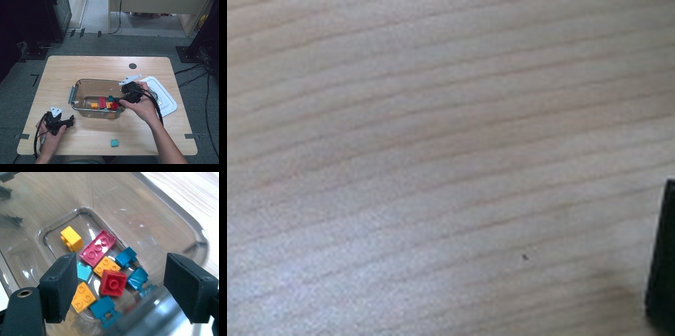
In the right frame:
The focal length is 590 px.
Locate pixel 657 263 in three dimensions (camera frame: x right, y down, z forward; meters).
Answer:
(0.031, 0.015, 0.095)

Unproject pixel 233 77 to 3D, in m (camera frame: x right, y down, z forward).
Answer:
(-0.045, -0.019, 0.117)

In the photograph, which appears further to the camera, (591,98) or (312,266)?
(591,98)

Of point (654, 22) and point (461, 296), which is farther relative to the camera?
point (654, 22)

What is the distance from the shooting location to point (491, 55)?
12.9cm

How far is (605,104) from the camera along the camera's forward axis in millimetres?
127

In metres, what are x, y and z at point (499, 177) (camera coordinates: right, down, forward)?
(0.009, 0.002, 0.115)

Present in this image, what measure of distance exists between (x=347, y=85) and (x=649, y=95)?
6.2cm

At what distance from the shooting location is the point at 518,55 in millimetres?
130

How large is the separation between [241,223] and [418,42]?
0.06 meters

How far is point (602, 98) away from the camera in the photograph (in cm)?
12.7

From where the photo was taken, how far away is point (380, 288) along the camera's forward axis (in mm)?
101

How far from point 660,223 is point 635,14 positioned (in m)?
0.06

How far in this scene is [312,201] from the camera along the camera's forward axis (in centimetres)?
10.7

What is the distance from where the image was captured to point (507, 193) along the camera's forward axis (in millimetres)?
113

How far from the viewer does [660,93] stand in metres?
0.13

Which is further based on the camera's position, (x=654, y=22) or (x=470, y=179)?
(x=654, y=22)

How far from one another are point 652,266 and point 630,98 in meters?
0.04

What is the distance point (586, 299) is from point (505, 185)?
0.98 inches

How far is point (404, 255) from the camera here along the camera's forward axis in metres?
0.10
